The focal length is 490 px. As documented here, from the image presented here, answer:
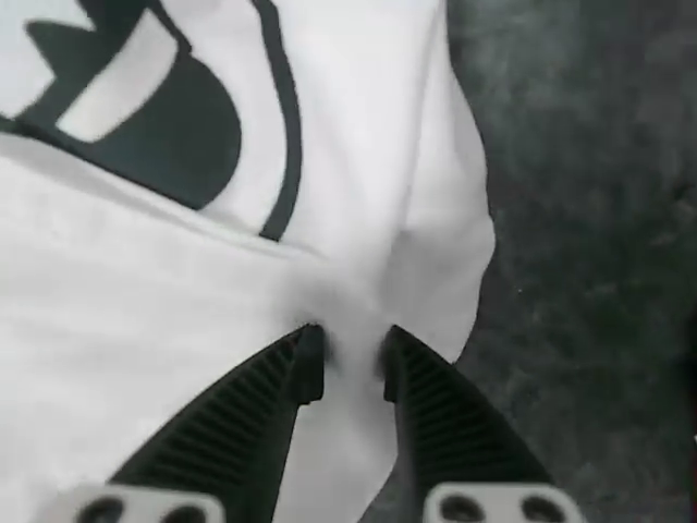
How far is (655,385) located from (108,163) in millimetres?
173

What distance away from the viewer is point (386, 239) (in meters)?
0.127

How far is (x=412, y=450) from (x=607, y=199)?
0.097 metres

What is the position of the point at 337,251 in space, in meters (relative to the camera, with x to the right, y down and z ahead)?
(-0.006, -0.003, 0.129)

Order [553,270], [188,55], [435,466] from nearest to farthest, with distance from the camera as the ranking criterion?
[435,466] → [188,55] → [553,270]

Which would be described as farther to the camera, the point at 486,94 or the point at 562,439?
the point at 562,439

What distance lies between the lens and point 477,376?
0.494 feet

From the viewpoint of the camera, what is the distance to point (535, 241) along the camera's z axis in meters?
0.144

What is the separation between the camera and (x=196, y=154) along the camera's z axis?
0.124 m

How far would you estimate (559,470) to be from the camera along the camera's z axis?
0.161m

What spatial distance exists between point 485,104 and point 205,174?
0.252 ft

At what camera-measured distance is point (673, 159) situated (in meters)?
0.143

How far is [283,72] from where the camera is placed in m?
0.120

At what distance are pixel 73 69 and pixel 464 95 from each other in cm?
9.9

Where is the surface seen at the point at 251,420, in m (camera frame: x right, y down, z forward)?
(-0.021, 0.031, 0.096)

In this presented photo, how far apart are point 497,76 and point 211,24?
7.4cm

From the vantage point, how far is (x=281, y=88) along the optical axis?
121 mm

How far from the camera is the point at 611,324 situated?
0.152 m

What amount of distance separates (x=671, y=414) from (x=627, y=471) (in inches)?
0.93

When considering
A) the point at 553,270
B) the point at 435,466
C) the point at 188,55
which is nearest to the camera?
the point at 435,466

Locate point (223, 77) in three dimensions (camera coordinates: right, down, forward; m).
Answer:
(-0.033, -0.045, 0.120)

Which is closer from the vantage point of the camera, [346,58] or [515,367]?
[346,58]
